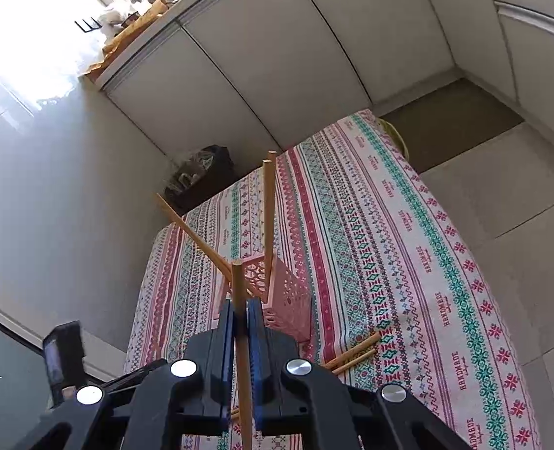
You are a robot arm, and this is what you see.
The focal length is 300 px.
Q1. Tell me whether the pink basket at column 286, row 298 is closer to the camera than the surface at column 62, row 374.
A1. no

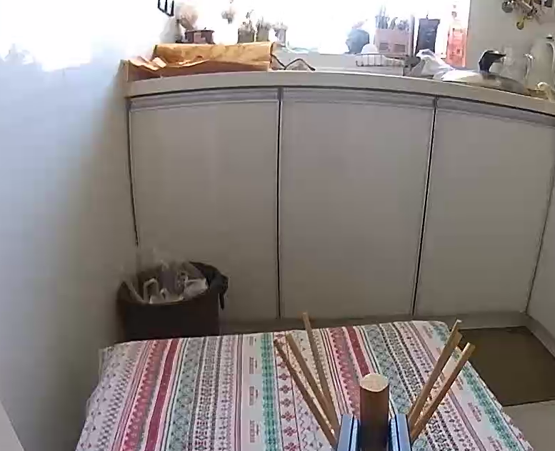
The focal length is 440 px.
Q2. Tell me whether the striped tablecloth at column 206, row 426 is closer to the camera than the dark bin at column 171, row 301.
A2. yes

